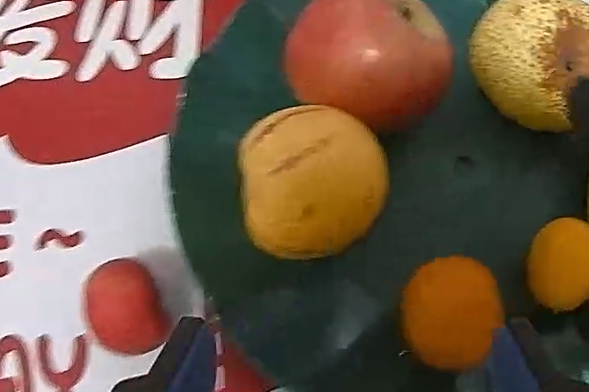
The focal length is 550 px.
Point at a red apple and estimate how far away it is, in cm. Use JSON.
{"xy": [367, 52], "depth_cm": 19.5}
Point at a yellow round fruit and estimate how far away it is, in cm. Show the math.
Location: (312, 164)
Endpoints: (307, 106), (321, 256)
Apparent size = √((321 - 307)² + (256 - 106)²) = 151 px
True size ≈ 5.0 cm
Distance = focal length · true size / apparent size = 550 · 5.0 / 151 = 18.2 cm
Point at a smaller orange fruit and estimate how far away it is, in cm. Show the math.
Location: (450, 304)
Endpoints: (439, 258), (463, 369)
Apparent size = √((463 - 439)² + (369 - 258)²) = 114 px
True size ≈ 3.9 cm
Distance = focal length · true size / apparent size = 550 · 3.9 / 114 = 18.8 cm
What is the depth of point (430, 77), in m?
0.203
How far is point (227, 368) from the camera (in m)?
0.191
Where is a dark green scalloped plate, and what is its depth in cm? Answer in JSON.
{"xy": [475, 184], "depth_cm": 23.1}
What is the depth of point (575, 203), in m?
0.233
